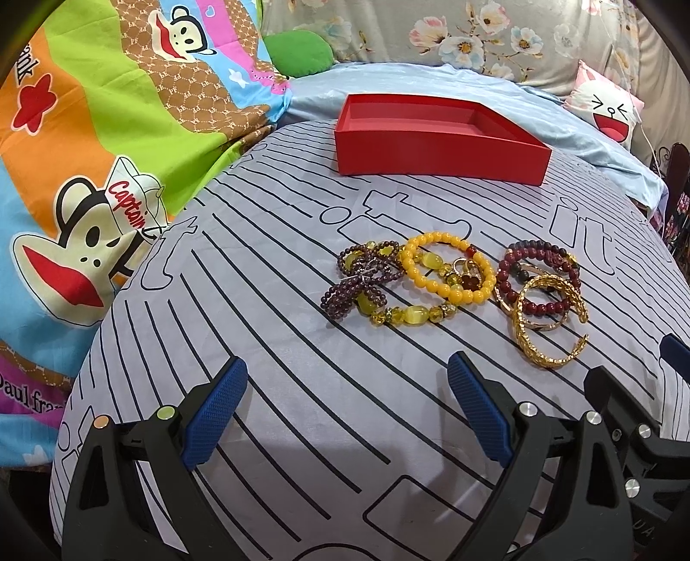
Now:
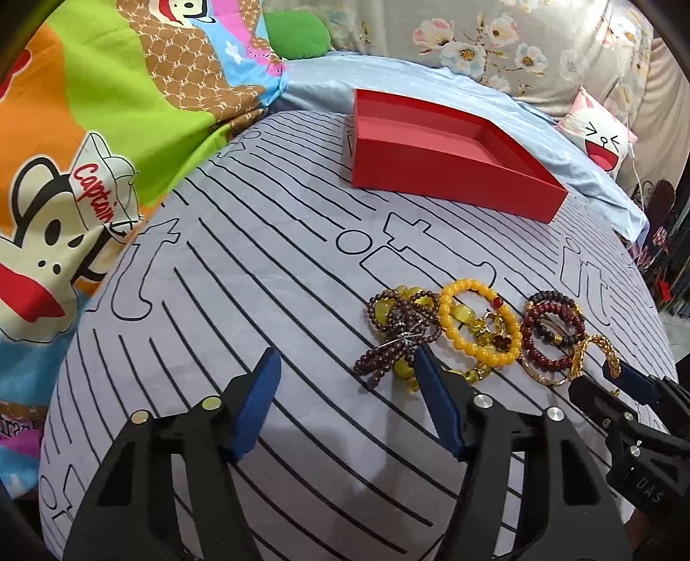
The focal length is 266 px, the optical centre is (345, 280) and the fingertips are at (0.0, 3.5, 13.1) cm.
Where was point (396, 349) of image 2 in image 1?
[352, 282]
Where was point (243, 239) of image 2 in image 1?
[245, 223]
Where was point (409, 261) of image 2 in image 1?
[382, 225]
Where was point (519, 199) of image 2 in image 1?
[501, 164]
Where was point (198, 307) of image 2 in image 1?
[207, 274]
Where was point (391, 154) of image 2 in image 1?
[367, 141]
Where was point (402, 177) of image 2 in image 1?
[384, 160]
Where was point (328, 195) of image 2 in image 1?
[318, 184]
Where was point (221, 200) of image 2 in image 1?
[231, 199]
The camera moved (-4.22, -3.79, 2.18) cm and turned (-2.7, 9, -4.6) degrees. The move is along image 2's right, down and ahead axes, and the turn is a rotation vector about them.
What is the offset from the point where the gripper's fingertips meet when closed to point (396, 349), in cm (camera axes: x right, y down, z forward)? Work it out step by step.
Same point in image 1: (352, 282)
Lens distortion: small
With the camera's turn undone = (352, 282) rotated by (2.7, -9, 4.6) degrees = (310, 268)
Parallax in x = 310 - 396 = -86 px
Pixels from centre = 310 - 345 = -35 px
Depth = (focal length * move right - pixels from centre * move ahead) / parallax = (266 * (-4.22) - (-35) * 2.18) / (-86) = (-1122.52 - (-76.3)) / (-86) = -1046.22 / (-86) = 12.2 cm
Right of the camera = (x - centre x) * depth / focal length = (396 - 345) * 12.2 / 266 = 2.3 cm
Down from the camera = (y - centre y) * depth / focal length = (349 - 280) * 12.2 / 266 = 3.2 cm
From the fingertips = (right, down, depth) - fingertips = (2.3, 3.2, 12.2) - (0.0, 3.5, 13.1) = (2.3, -0.3, -0.9) cm
Between the fingers? maybe
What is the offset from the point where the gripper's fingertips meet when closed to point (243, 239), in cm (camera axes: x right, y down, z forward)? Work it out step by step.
Same point in image 1: (245, 223)
Lens distortion: small
With the camera's turn undone = (245, 223) rotated by (2.7, -9, 4.6) degrees = (198, 195)
Parallax in x = 198 - 243 = -45 px
Pixels from centre = 198 - 345 = -147 px
Depth = (focal length * move right - pixels from centre * move ahead) / parallax = (266 * (-4.22) - (-147) * 2.18) / (-45) = (-1122.52 - (-320.46)) / (-45) = -802.06 / (-45) = 17.8 cm
Right of the camera ≈ -7.2 cm
Down from the camera ≈ -2.9 cm
From the fingertips = (right, down, depth) - fingertips = (-7.2, -2.9, 17.8) - (0.0, 3.5, 13.1) = (-7.2, -6.4, 4.7) cm
Between the fingers? no
